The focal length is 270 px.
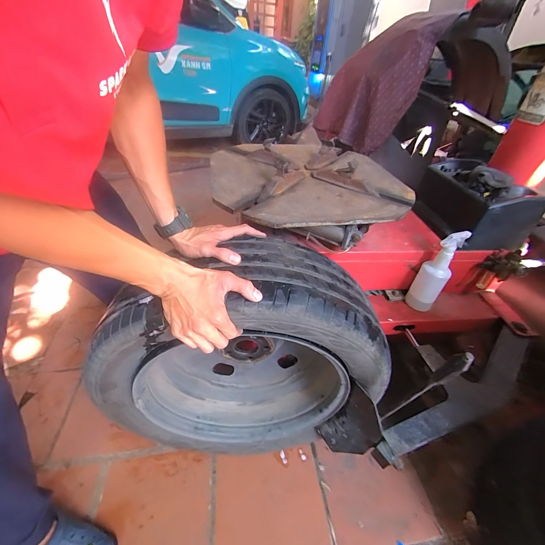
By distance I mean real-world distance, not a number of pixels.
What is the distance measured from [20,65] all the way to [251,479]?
1.006 metres

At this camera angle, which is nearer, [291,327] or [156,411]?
[291,327]

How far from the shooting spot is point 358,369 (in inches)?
23.59

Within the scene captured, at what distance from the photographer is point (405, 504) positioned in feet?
2.671

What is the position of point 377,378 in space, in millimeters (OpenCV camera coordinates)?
(234, 233, 609)

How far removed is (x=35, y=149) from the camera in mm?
216

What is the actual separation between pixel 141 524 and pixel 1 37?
99.5cm

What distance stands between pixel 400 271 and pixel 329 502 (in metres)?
0.733

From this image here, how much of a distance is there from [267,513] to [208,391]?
1.190 ft

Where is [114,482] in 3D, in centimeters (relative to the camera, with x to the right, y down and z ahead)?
(-45.3, 59.8, 81.0)

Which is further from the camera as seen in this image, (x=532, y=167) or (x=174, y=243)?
(x=532, y=167)

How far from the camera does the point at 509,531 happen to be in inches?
27.77

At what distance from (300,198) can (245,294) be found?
377 mm

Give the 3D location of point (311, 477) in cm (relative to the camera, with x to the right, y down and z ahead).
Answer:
(11.9, 62.5, 85.4)

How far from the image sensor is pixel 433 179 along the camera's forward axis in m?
1.026

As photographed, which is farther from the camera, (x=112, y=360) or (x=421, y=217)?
(x=421, y=217)

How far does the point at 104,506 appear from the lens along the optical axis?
76.5 centimetres

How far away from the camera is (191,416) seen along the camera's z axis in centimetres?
79.1

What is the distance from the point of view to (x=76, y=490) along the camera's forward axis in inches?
30.99

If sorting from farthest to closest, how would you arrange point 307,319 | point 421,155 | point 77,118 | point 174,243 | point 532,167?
1. point 421,155
2. point 532,167
3. point 174,243
4. point 307,319
5. point 77,118

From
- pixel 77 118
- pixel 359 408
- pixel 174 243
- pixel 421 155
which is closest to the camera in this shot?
pixel 77 118

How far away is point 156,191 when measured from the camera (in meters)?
0.459

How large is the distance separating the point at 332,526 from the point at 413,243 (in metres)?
0.869
